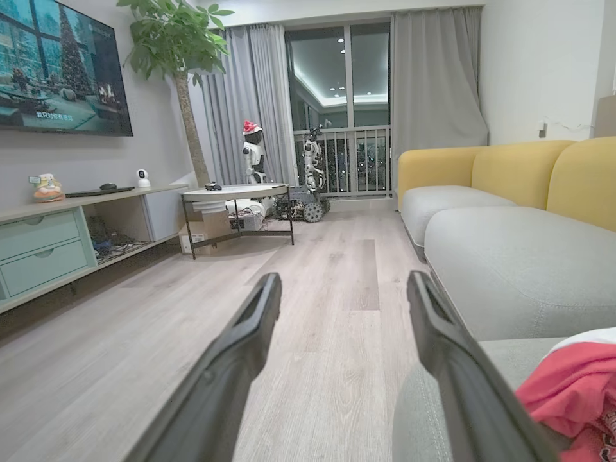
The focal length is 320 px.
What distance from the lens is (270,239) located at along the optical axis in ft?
8.881

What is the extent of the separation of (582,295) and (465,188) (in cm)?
171.9

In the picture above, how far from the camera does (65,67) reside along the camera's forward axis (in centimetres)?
191.9

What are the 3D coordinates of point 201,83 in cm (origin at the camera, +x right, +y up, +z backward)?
(-113.2, 158.0, -351.0)

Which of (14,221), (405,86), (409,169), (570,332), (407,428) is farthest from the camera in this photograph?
(405,86)

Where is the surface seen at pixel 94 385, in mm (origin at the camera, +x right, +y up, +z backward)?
(-665, -485, -1049)

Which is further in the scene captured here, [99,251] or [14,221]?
[99,251]

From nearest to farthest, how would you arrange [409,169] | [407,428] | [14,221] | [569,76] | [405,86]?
[407,428] < [14,221] < [569,76] < [409,169] < [405,86]

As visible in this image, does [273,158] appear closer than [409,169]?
No

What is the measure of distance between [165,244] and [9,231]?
1449 mm

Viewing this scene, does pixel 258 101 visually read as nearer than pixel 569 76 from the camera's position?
No

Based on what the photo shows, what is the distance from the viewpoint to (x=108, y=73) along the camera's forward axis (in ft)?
7.299

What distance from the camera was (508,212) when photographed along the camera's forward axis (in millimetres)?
1298

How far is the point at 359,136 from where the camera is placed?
3824 mm

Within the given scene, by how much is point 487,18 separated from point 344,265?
307.7cm

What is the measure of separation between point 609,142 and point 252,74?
133.31 inches

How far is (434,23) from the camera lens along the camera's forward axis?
10.713 ft

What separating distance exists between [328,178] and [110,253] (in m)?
2.618

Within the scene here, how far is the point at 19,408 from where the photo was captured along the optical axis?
3.225ft

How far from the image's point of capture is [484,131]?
315.2 centimetres

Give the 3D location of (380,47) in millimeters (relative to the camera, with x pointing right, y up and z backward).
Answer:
(843, 2141, -3622)

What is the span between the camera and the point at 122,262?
241.1 cm

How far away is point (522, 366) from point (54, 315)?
6.417ft
